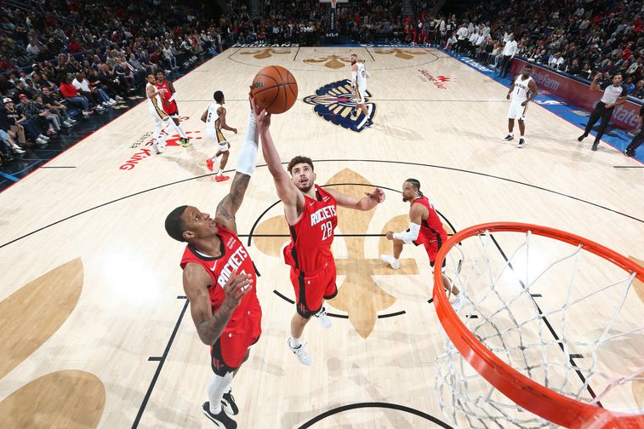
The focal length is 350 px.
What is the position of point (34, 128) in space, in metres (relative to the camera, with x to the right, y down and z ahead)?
(-6.84, -2.04, 8.41)

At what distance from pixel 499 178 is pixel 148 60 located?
1460 cm

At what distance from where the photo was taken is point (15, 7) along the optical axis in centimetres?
1636

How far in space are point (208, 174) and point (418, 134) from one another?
517 centimetres

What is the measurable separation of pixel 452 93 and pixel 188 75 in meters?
10.6

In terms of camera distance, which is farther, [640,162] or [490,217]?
[640,162]

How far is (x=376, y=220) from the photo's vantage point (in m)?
5.63

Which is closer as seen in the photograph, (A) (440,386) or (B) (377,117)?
(A) (440,386)

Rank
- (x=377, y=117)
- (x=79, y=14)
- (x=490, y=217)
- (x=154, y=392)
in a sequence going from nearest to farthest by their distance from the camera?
(x=154, y=392) → (x=490, y=217) → (x=377, y=117) → (x=79, y=14)

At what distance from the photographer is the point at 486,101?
1120 cm

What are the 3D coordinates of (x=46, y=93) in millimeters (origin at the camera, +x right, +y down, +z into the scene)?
(-7216, -3180, 9253)

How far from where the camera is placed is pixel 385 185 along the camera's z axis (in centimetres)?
653

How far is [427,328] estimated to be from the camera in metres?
3.86

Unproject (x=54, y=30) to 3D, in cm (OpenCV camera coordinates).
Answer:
(-1115, -767, 1467)

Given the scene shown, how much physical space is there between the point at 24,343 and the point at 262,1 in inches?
1182

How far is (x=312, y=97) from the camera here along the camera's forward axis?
11588 mm

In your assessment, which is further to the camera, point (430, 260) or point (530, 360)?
point (430, 260)

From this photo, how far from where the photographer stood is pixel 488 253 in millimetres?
4927

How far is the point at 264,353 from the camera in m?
3.61

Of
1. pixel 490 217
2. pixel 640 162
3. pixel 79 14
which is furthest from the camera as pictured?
pixel 79 14

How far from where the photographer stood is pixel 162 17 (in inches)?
946

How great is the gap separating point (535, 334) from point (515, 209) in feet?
8.52

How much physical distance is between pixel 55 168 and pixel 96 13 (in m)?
16.5
